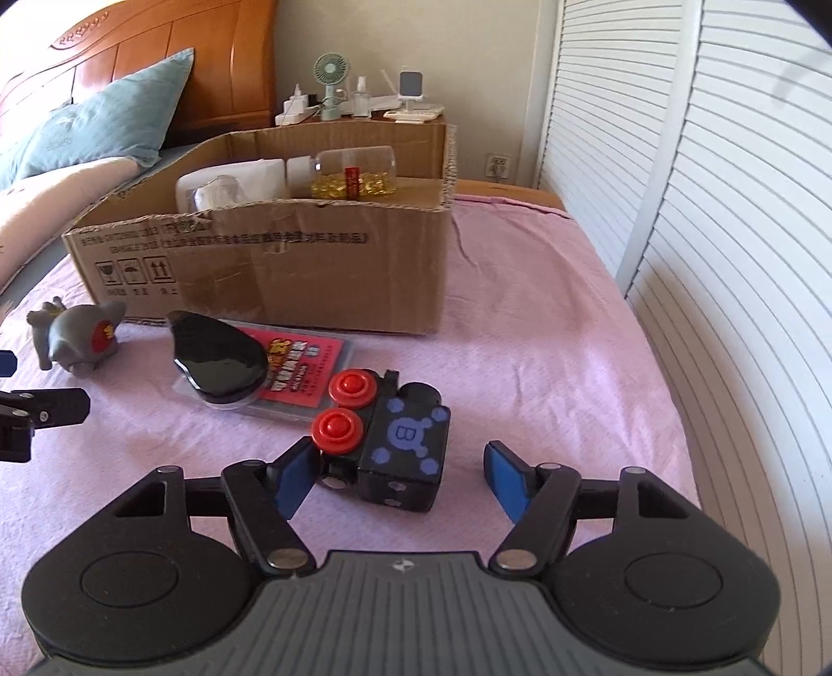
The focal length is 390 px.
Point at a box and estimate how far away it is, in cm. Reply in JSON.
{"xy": [359, 266], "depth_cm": 18.3}
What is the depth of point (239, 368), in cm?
16.9
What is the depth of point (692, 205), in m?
0.359
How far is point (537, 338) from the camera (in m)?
0.220
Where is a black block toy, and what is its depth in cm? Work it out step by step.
Position in the image: (382, 442)
Edge pixels: (313, 421), (445, 450)
Span in the image = √((445 - 313)² + (450 - 421)²) = 135 px
True span ≈ 4.5 cm
Depth = focal length × true span / span in the image = 390 × 4.5 / 135 = 13.0 cm
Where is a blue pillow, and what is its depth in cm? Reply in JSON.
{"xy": [125, 120], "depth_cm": 70.0}
